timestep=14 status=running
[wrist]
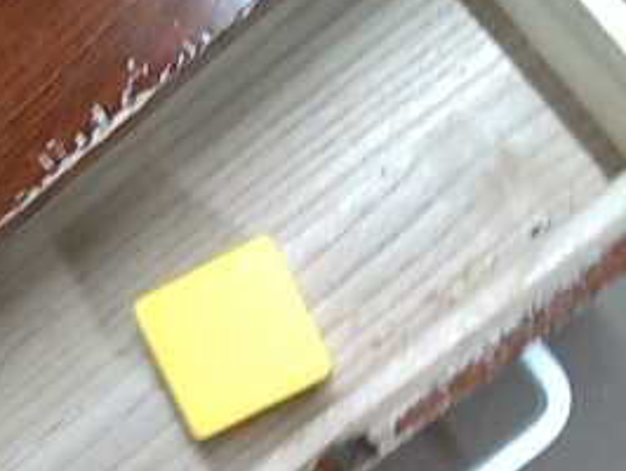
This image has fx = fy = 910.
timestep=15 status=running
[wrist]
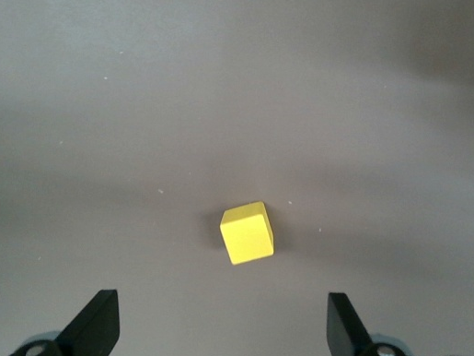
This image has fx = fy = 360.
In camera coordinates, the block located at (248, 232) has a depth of 38.6 centimeters.
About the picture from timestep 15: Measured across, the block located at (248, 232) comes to 5.3 centimeters.
